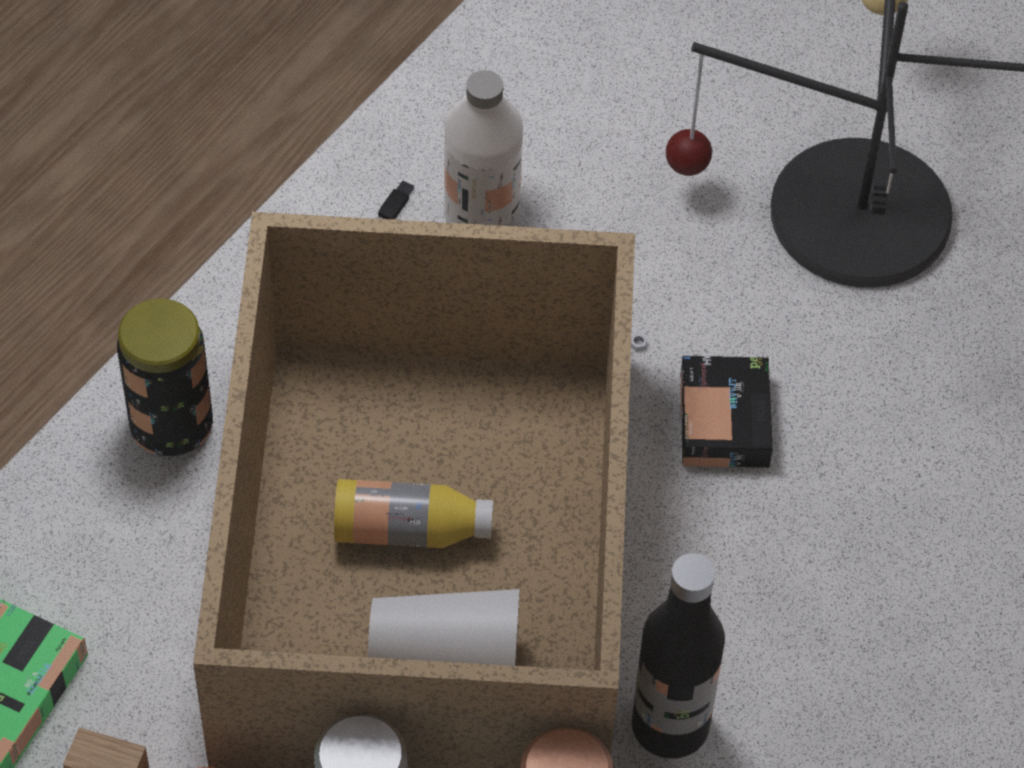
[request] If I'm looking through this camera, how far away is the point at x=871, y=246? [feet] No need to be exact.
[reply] 8
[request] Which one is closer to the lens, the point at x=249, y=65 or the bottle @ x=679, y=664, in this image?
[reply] bottle @ x=679, y=664
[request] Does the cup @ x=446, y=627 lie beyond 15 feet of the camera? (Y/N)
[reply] N
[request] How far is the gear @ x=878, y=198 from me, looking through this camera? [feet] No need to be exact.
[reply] 7
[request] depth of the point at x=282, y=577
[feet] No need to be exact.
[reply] 7
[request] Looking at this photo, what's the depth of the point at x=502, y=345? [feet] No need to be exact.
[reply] 8
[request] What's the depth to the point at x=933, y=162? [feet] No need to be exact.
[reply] 8
